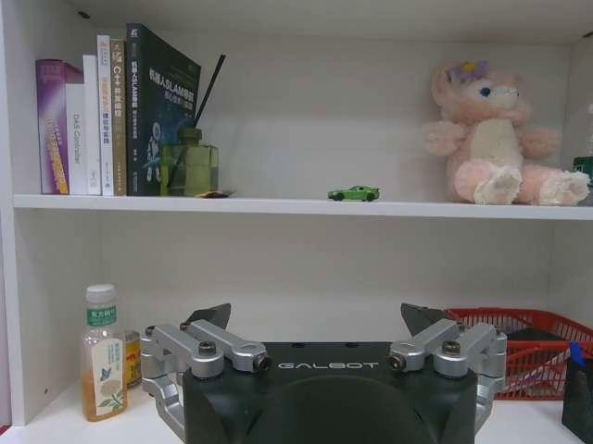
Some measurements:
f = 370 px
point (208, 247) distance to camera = 76 cm
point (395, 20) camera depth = 64 cm
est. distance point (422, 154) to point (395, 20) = 26 cm
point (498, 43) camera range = 73 cm
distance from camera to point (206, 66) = 73 cm
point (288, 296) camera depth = 78 cm
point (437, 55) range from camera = 73 cm
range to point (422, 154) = 75 cm
